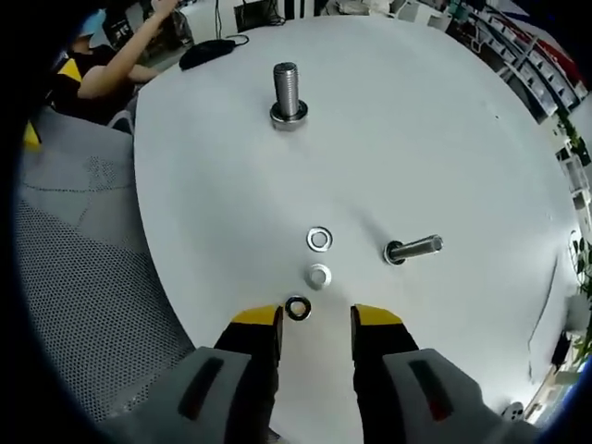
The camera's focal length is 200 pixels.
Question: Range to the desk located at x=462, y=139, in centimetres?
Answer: 18.3 cm

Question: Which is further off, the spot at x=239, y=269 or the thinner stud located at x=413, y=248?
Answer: the spot at x=239, y=269

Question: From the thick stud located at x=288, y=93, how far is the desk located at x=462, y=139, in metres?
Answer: 0.230 m

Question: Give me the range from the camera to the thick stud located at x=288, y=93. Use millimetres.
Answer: 137 mm

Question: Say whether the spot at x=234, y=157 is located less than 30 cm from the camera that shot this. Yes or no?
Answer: yes

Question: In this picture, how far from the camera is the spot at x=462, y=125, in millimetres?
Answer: 191 mm

